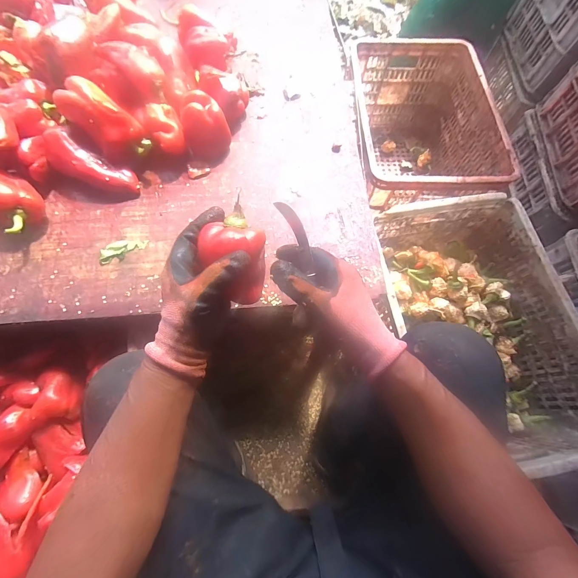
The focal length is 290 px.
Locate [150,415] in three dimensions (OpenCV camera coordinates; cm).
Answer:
(-13.1, 11.9, 27.3)

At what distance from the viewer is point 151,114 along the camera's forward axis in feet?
1.672

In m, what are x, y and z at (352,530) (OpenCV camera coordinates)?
(0.080, 0.304, 0.366)

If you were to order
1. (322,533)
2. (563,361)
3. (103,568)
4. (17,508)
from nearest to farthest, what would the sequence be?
(103,568), (322,533), (17,508), (563,361)

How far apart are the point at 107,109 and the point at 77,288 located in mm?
290

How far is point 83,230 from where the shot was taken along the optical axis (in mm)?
507

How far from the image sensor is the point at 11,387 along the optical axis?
0.521 metres

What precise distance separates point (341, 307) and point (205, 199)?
37.6 cm

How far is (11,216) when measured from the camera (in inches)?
17.92

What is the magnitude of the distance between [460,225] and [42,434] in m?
0.978

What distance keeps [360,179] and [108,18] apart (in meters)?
0.585

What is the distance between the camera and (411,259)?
70.6 centimetres

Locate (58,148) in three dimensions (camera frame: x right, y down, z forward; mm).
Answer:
(-387, -236, 488)

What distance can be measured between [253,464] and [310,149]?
0.729 meters

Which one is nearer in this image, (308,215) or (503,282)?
(308,215)

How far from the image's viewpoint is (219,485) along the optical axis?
0.346 metres

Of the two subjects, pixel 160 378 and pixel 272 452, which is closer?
pixel 160 378

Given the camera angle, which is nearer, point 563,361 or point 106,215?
point 106,215

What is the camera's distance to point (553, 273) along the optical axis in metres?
0.582

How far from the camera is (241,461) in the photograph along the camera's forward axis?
0.673 m

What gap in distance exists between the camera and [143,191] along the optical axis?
0.538m

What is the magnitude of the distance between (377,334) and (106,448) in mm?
270

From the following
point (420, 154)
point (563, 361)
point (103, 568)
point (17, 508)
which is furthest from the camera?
point (420, 154)
